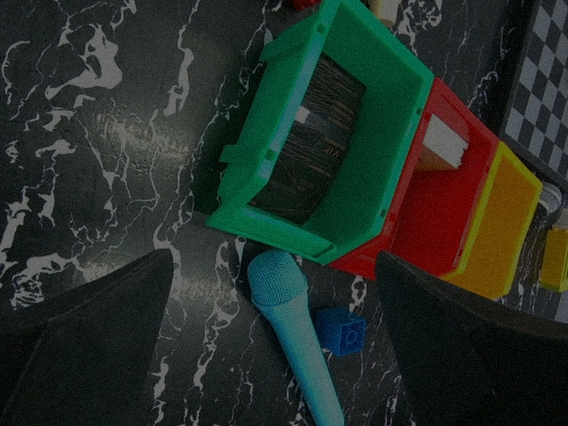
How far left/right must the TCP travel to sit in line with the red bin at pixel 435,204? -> 17.0 centimeters right
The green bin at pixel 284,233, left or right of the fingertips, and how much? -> 0.7 centimeters right
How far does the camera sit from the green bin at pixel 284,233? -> 27.3 centimeters
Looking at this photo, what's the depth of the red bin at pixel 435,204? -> 37.0 centimeters
